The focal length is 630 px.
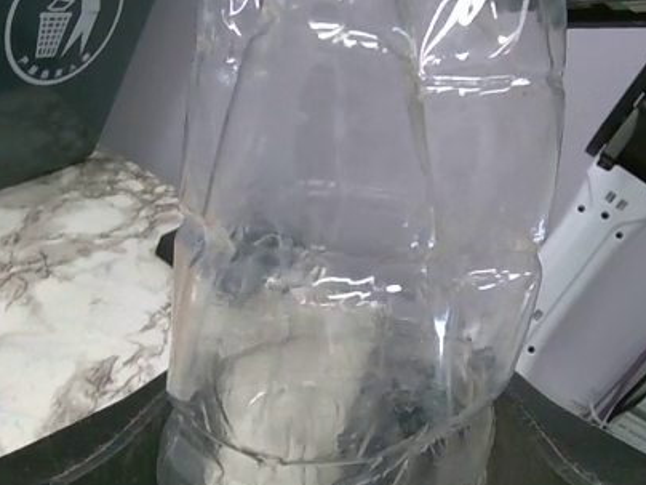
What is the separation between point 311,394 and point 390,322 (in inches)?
0.70

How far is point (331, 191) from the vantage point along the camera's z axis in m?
0.103

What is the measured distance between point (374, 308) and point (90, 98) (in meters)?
0.642

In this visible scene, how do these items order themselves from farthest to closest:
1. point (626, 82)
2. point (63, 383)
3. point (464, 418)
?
1. point (626, 82)
2. point (63, 383)
3. point (464, 418)

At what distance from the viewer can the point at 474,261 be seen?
0.109 m

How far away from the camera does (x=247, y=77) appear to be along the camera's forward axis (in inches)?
4.05

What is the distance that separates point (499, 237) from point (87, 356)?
19.06 inches

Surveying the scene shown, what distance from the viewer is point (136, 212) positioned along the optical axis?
28.58 inches

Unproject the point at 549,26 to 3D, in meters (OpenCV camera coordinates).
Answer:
(0.041, -0.039, 0.113)

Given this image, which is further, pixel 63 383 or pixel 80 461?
pixel 63 383

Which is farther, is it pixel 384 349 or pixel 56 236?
pixel 56 236

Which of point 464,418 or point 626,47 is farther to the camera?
point 626,47

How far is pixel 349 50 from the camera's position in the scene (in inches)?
3.98

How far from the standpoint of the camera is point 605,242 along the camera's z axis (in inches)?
17.88

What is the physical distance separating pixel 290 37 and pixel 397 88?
19mm

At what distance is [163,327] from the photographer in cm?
59.5

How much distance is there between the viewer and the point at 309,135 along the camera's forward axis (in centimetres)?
10.2

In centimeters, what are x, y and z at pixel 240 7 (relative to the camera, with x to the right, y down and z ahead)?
(-1.3, -3.7, 10.4)

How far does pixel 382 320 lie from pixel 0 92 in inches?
21.60

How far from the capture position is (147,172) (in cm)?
80.9

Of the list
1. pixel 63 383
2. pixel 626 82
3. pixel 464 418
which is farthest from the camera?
pixel 626 82

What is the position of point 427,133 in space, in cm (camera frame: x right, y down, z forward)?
(1.8, -1.8, 10.5)

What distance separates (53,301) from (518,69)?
0.531 metres
